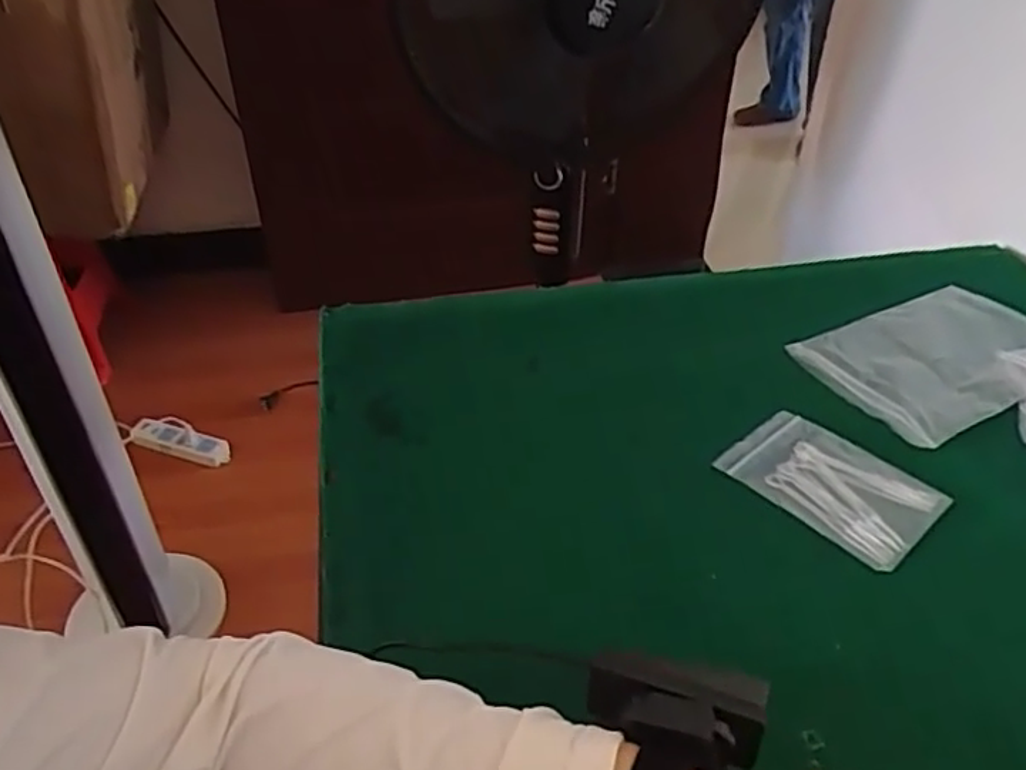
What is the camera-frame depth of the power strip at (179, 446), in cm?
162.3
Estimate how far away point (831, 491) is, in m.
0.517
